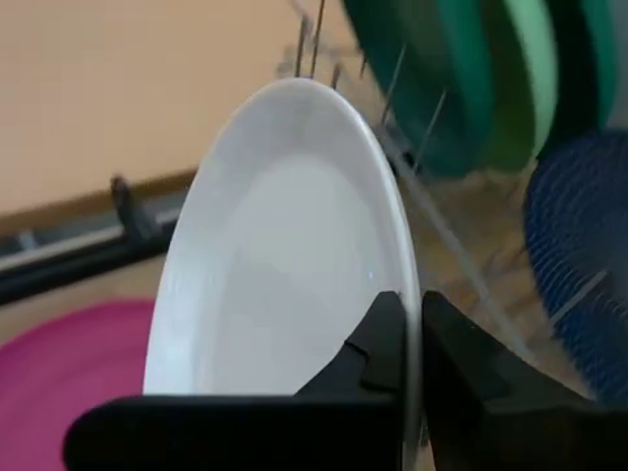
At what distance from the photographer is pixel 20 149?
0.43 metres

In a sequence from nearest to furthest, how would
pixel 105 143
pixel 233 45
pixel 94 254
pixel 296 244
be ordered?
pixel 296 244, pixel 94 254, pixel 105 143, pixel 233 45

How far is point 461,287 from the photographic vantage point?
38.2cm

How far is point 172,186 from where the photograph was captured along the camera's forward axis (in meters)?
0.44

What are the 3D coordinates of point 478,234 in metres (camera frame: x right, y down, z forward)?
(0.173, -0.001, 0.430)

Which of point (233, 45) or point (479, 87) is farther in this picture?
point (233, 45)

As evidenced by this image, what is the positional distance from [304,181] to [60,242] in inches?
11.33

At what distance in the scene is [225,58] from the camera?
0.61m

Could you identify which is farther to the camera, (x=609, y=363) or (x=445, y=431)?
(x=609, y=363)

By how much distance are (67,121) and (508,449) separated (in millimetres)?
529

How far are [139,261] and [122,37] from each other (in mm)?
395

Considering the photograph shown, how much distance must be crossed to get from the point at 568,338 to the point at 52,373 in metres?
0.36

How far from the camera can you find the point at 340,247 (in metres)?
0.15

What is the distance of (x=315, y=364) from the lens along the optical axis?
0.507ft

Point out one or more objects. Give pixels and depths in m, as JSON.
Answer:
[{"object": "white plate", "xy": [284, 249], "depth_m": 0.183}]

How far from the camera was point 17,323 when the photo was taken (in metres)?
0.32

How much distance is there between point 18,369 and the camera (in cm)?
29.0

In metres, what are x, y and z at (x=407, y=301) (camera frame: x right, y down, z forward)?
(0.021, 0.015, 0.093)
